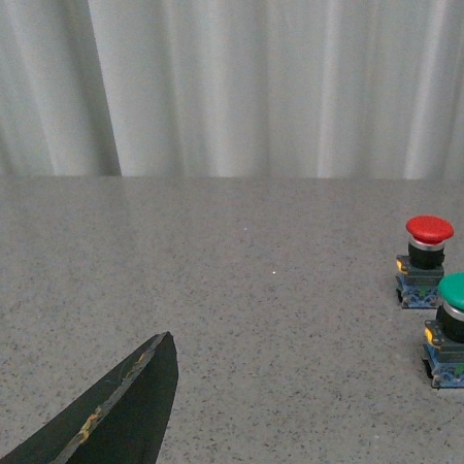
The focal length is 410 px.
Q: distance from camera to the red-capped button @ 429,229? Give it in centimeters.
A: About 33.6 cm
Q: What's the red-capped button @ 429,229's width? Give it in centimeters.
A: About 3.7 cm
